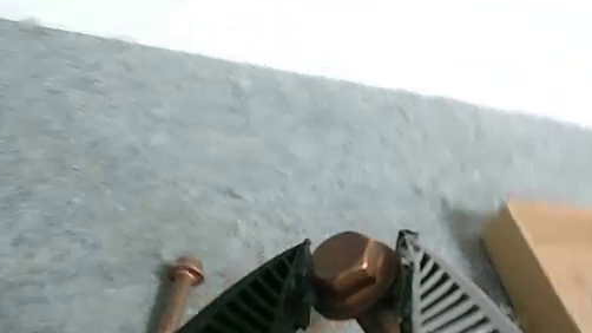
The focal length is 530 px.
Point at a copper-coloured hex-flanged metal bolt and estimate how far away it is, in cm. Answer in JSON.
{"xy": [356, 269], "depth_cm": 11.9}
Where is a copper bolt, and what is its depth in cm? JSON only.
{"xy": [186, 271], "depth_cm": 28.8}
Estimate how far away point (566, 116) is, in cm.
66.4
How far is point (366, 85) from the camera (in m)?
0.550
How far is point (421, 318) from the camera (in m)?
0.100
